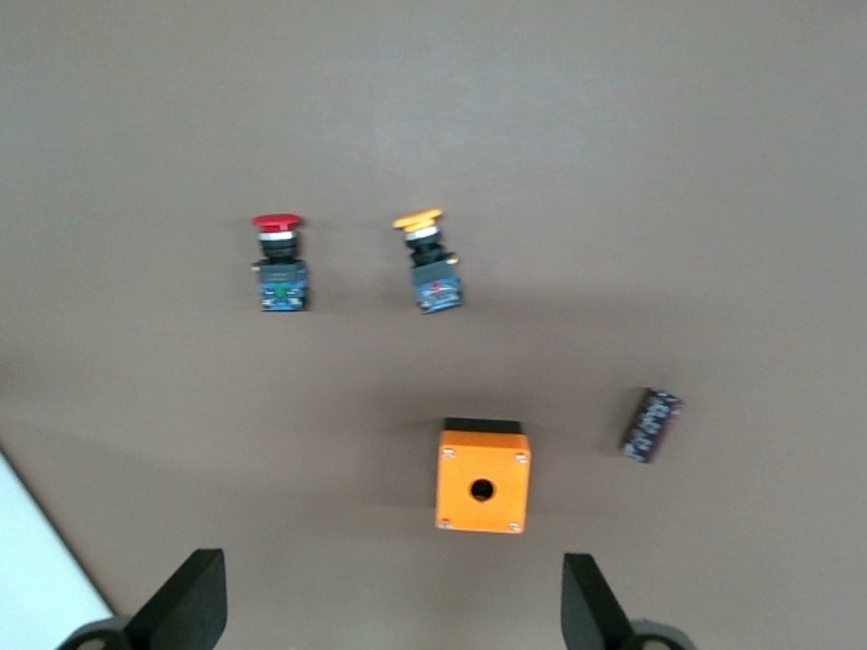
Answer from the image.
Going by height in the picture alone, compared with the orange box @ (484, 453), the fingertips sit lower.
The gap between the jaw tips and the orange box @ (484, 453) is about 0.310 meters.
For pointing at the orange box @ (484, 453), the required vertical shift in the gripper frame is down.
